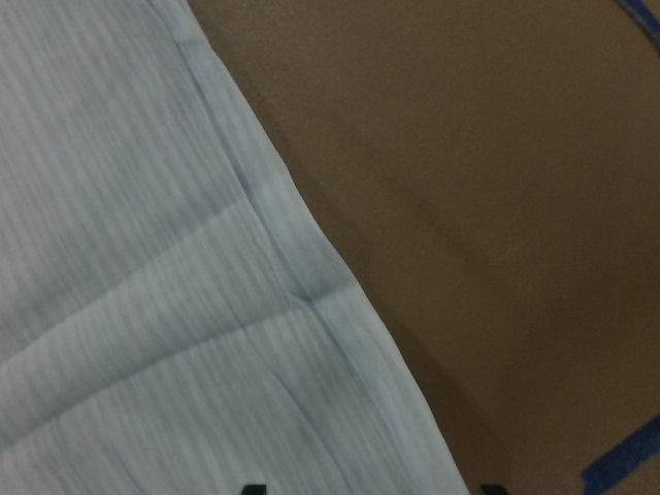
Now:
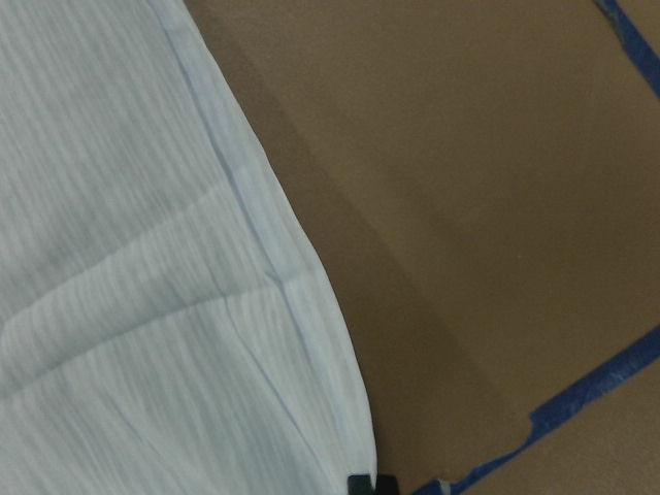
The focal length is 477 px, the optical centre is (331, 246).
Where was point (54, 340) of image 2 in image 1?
[50, 387]
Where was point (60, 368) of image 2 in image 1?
[57, 420]
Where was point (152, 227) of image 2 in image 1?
[159, 255]
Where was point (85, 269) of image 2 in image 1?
[84, 305]
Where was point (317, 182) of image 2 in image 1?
[342, 198]
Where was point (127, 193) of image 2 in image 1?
[131, 218]
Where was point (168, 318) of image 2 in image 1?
[178, 356]
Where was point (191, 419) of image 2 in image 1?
[207, 475]
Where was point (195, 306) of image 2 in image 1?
[209, 341]
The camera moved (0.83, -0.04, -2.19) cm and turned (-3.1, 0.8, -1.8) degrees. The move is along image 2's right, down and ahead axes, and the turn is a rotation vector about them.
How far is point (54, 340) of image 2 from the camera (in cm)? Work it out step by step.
Same point in image 1: (50, 387)
Lens distortion: small
With the camera's turn undone = (50, 387) rotated by (3.1, -0.8, 1.8) degrees = (41, 352)
Shift in x = 41 − 54 = -13 px
Pixels from centre = 41 − 331 = -290 px
Depth = (focal length × move right − pixels from centre × move ahead) ÷ shift = (477 × 0.83 − (-290) × (-2.19)) ÷ (-13) = (395.91 − 635.1) ÷ (-13) = -239.19 ÷ (-13) = 18.4 cm
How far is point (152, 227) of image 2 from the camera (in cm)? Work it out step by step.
Same point in image 1: (159, 255)
Lens distortion: small
With the camera's turn undone = (159, 255) rotated by (3.1, -0.8, 1.8) degrees = (152, 224)
Shift in y = 224 − 227 = -3 px, too small to triangulate
Estimated depth ≈ 19.0 cm
